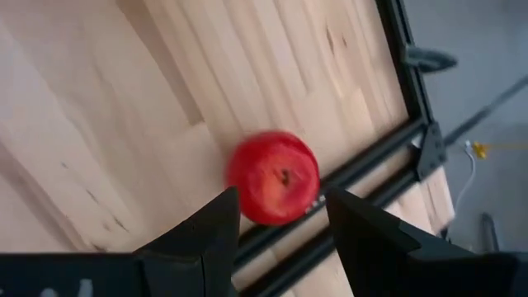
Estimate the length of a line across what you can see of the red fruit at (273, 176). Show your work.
True size ≈ 7.5 cm
Opposite edges: (250, 137), (298, 217)
Size in the image = √((298 − 250)² + (217 − 137)²) = 93 px
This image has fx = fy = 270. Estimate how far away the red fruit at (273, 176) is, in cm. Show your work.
Distance = focal length × true size / size in the image = 270 × 7.5 / 93 = 21.8 cm
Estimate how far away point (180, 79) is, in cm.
23.5
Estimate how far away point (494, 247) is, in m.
2.071
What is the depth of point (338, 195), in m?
0.096
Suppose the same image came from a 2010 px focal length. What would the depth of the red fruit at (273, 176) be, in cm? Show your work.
Distance = focal length × true size / size in the image = 2010 × 7.5 / 93 = 162.1 cm
